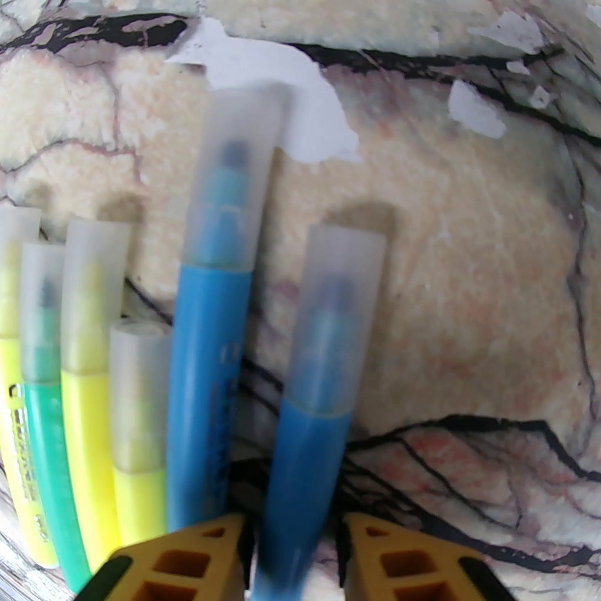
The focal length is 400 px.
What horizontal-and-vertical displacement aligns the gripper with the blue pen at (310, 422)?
right: 0.0 cm, then up: 2.9 cm
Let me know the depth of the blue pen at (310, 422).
about 7.5 cm
